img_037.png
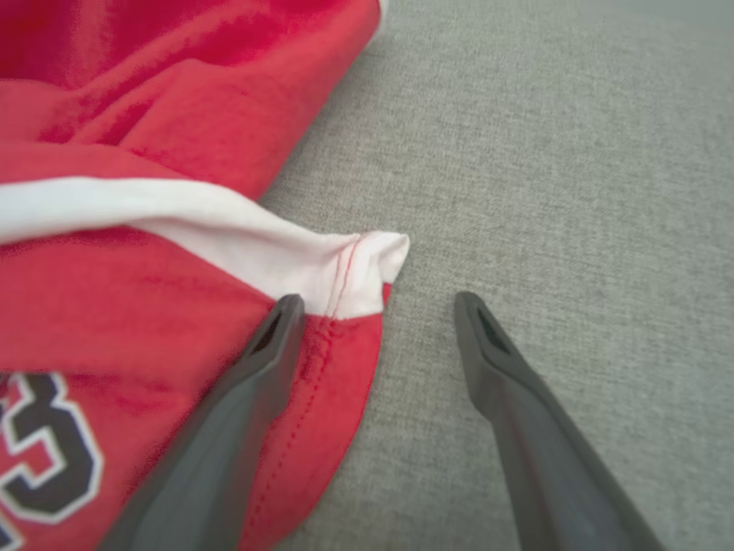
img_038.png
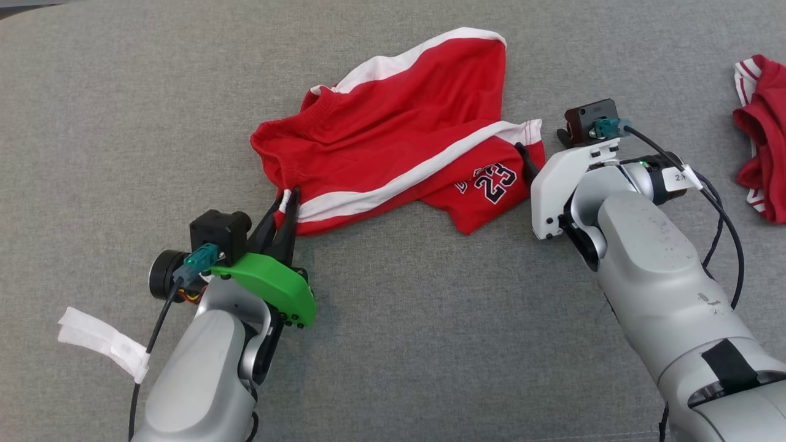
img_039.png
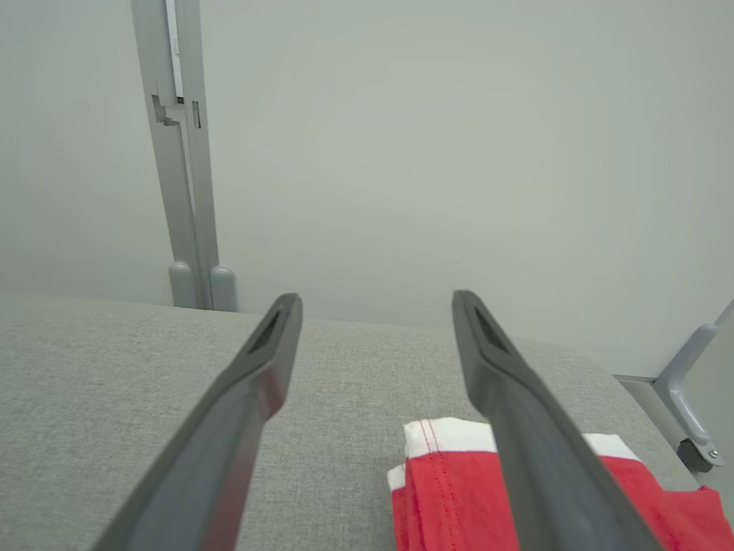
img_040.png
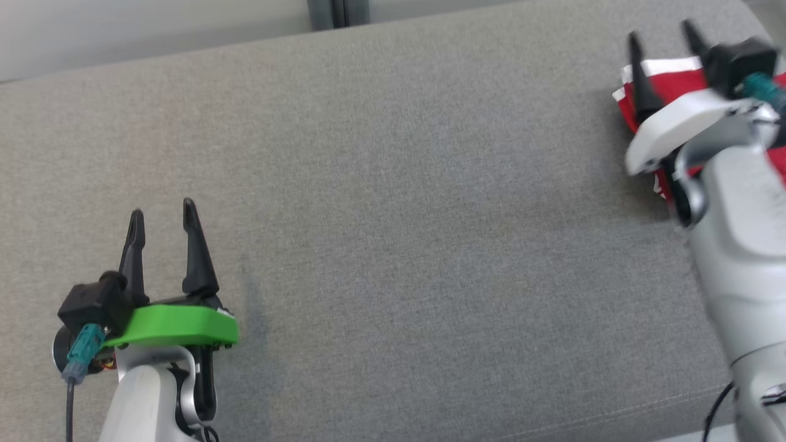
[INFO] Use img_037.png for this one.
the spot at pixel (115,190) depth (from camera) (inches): 3.0
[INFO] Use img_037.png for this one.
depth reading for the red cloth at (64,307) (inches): 2.6
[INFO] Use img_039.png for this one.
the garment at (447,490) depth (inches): 7.3
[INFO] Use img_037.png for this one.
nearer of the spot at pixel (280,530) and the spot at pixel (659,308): spot at pixel (280,530)
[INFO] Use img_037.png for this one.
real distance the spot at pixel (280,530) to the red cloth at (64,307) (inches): 2.5
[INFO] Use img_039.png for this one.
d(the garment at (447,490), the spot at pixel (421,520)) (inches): 0.7
